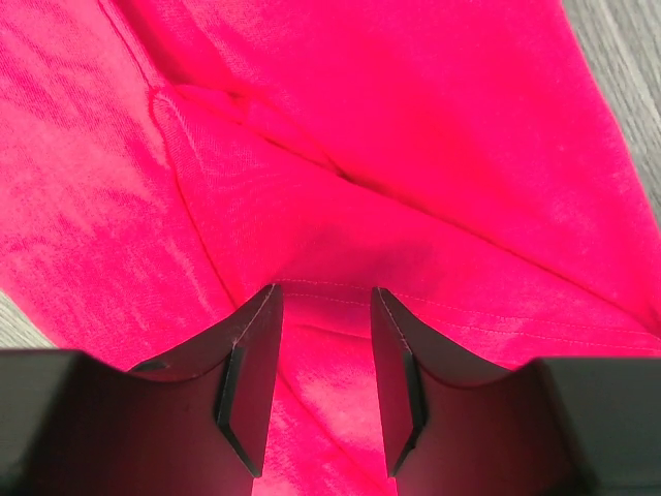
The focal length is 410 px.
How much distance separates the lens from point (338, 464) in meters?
0.18

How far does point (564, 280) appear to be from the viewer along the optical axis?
0.16 metres

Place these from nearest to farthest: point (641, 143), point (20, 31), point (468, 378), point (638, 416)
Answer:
1. point (638, 416)
2. point (468, 378)
3. point (20, 31)
4. point (641, 143)

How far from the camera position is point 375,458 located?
0.591ft

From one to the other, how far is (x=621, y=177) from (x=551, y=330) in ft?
0.21

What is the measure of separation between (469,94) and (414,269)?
67 mm

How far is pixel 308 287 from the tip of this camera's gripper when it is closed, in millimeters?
9

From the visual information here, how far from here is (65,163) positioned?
14.2 cm

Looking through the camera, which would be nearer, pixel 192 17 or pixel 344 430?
pixel 192 17

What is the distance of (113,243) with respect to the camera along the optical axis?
14.7 centimetres

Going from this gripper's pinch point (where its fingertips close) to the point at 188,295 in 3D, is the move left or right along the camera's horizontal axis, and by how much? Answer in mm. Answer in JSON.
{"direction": "left", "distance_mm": 51}

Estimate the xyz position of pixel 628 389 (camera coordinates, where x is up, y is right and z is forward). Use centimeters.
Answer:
(-1.2, 2.5, 3.3)

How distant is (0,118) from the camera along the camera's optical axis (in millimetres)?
137

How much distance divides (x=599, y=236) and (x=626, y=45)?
0.231ft

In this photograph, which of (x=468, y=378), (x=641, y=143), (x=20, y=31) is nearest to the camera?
(x=468, y=378)

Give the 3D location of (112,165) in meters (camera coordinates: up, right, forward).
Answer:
(0.029, -0.078, 0.143)

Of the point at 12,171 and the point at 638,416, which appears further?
the point at 12,171

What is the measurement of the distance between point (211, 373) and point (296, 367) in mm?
101

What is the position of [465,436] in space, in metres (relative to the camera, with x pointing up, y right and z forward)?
(-0.026, 0.018, 0.054)

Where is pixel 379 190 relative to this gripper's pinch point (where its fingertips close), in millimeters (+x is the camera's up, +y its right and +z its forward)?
(39, 21, 3)

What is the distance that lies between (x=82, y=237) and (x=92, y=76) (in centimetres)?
5.6

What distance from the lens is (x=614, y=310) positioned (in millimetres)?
164

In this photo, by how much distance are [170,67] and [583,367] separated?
0.480 ft

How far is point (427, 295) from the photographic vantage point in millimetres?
158

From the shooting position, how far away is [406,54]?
14.1 cm

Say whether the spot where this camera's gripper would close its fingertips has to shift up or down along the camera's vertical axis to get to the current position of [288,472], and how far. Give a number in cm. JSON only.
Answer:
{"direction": "down", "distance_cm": 7.9}

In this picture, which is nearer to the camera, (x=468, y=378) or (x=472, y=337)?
(x=468, y=378)
